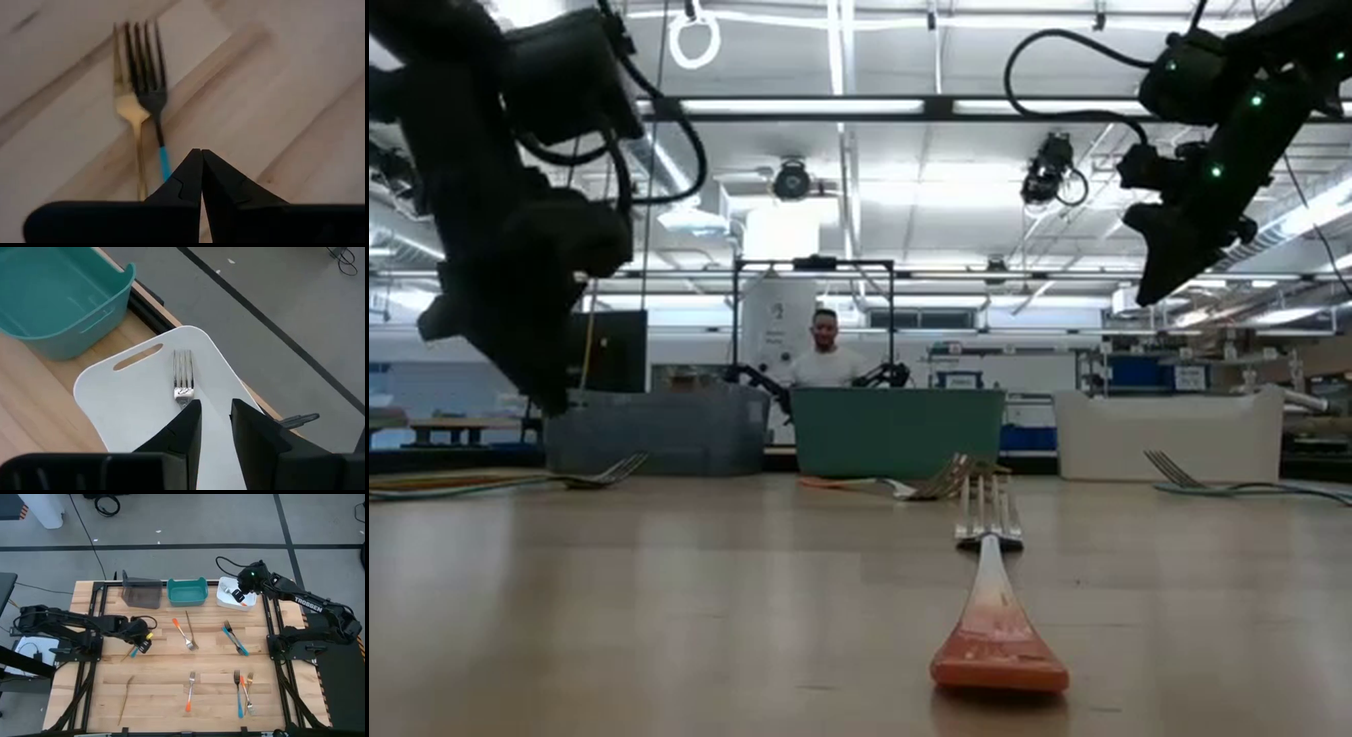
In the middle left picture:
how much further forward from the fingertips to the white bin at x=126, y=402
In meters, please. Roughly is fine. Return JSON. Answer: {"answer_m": 0.13}
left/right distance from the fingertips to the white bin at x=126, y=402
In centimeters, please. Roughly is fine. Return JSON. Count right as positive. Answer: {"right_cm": -9}
